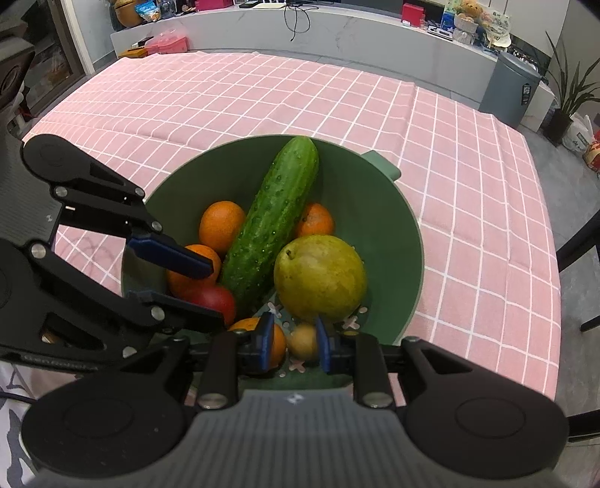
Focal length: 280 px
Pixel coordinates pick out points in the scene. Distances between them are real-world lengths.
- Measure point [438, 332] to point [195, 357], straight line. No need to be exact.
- 21cm.
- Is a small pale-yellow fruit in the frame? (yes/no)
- Yes.
